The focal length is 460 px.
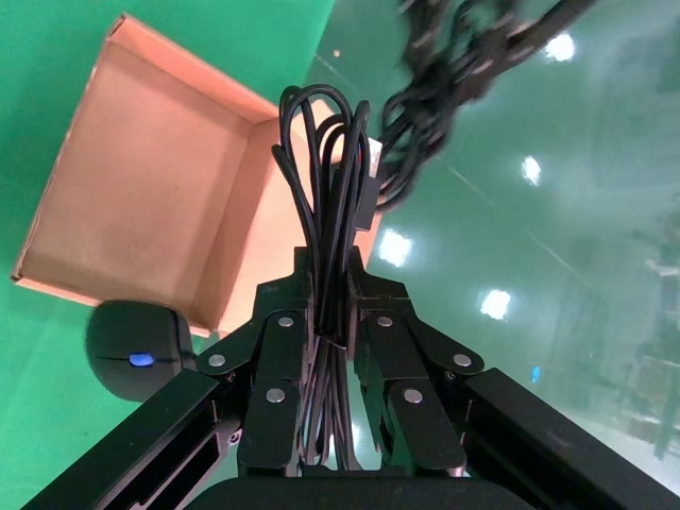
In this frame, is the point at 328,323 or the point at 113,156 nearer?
the point at 328,323

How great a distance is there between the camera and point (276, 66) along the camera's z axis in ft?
1.753

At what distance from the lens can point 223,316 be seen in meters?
0.445

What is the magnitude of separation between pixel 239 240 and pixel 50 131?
195 millimetres

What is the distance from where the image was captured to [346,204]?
0.489ft

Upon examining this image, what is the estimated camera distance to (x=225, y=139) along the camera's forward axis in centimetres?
49.0

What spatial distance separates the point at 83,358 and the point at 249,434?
1.328ft

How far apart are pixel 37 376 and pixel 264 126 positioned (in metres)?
0.326

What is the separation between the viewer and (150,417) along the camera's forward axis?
82mm

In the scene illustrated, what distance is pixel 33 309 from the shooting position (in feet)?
1.254

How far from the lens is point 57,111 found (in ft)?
1.270

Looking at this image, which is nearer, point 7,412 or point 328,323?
point 328,323

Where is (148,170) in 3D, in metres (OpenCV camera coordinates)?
(-0.187, -0.083, 0.438)

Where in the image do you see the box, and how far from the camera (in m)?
(156, 202), 0.445 m

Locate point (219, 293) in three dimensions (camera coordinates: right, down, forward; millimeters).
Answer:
(-121, 39, 456)

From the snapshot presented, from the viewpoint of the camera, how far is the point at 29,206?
1.232 ft

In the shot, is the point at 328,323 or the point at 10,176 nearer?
the point at 328,323

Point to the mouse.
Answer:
(136, 350)

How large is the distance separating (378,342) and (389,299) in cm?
2.3
